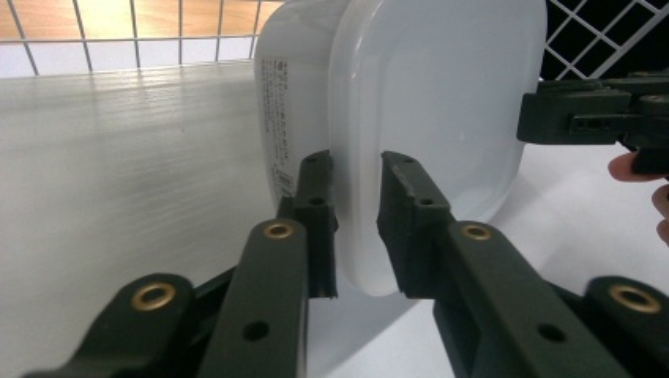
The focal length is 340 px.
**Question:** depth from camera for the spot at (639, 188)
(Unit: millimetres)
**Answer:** 378 mm.

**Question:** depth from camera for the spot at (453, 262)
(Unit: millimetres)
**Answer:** 68 mm.

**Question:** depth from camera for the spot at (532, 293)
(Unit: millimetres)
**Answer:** 56 mm.

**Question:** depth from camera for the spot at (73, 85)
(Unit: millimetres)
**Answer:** 188 mm.

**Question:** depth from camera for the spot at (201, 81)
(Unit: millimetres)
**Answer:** 223 mm.

